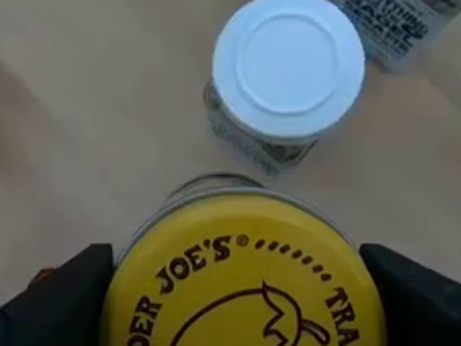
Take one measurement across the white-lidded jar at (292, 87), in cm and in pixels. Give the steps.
Actual size ≈ 4.4 cm
Endpoints: (227, 22), (332, 127)
Size in the image = sqrt((332 - 227)^2 + (127 - 22)^2) = 148 px
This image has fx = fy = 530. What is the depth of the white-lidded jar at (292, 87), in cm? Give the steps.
Depth = focal length * actual size / size in the image = 530 * 4.4 / 148 = 15.8 cm
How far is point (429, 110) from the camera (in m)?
0.252
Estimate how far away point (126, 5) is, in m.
0.272
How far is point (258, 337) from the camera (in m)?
0.081
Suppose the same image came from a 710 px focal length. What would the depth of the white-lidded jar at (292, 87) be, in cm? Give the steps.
Depth = focal length * actual size / size in the image = 710 * 4.4 / 148 = 21.1 cm
